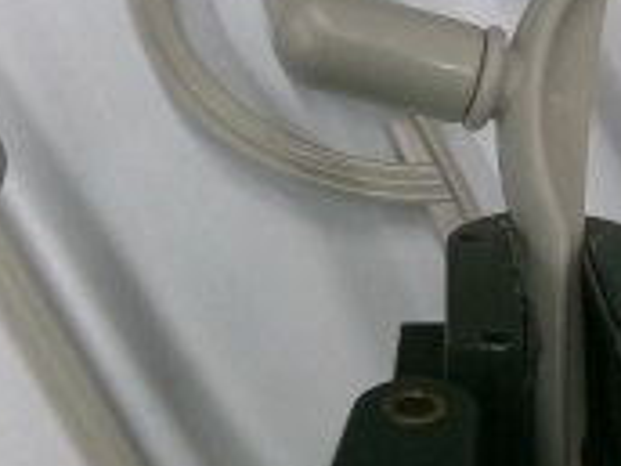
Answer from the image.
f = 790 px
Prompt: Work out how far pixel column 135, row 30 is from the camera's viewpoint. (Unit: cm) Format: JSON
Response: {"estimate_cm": 20.6}

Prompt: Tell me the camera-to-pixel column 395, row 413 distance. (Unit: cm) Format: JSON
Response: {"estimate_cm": 6.9}

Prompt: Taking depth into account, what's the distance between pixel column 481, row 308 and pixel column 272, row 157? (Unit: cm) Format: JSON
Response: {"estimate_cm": 10.6}

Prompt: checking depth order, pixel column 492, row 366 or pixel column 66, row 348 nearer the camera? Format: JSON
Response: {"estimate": "pixel column 492, row 366"}

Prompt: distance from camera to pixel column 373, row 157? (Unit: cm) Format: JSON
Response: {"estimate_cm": 18.4}

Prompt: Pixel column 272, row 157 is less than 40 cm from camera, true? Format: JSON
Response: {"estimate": true}

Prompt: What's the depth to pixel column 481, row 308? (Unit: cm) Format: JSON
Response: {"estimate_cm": 7.9}

